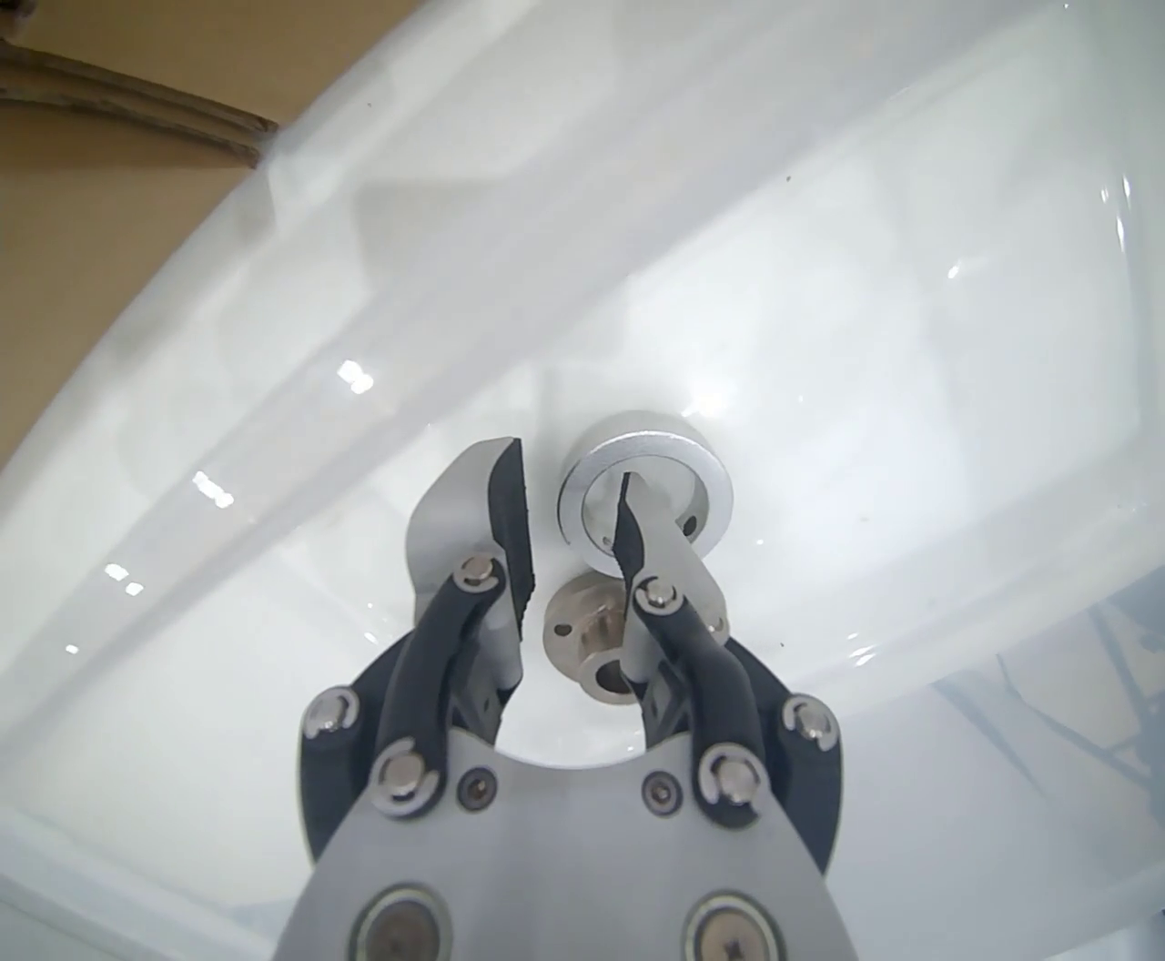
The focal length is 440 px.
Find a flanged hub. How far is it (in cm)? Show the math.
Pixel: (582, 637)
Endpoints: (580, 575), (592, 697)
Size in pixels = sqrt((592 - 580)**2 + (697 - 575)**2) = 123 px
True size ~ 4.2 cm
Distance = focal length * true size / size in pixels = 440 * 4.2 / 123 = 15.0 cm
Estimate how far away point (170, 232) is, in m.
0.093
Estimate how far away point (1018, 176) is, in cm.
9.6
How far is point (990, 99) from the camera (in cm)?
8.9
